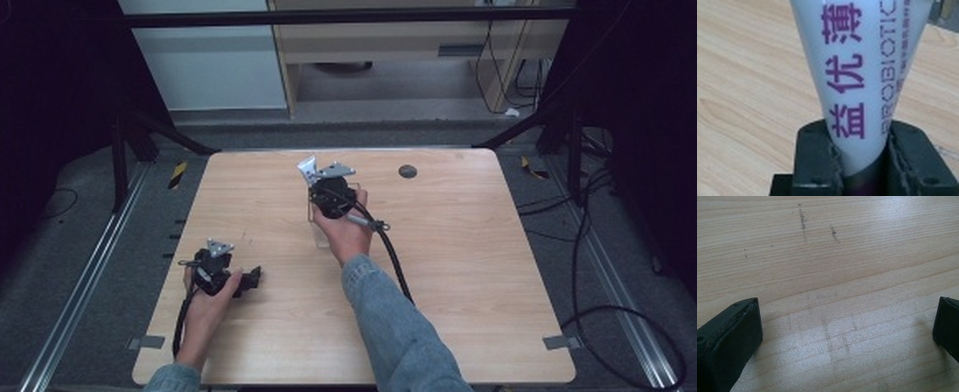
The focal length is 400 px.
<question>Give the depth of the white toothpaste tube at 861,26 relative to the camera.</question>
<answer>Approximately 7.8 cm</answer>
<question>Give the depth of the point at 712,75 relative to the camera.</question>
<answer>Approximately 31.9 cm</answer>
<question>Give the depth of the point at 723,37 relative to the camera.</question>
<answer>Approximately 35.5 cm</answer>
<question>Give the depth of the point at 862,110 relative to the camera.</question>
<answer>Approximately 8.5 cm</answer>
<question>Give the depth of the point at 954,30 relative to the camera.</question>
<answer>Approximately 136.4 cm</answer>
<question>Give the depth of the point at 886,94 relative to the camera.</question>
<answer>Approximately 8.4 cm</answer>
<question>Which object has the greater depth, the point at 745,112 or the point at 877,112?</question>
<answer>The point at 745,112</answer>
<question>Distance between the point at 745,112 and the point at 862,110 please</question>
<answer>Approximately 21.6 cm</answer>
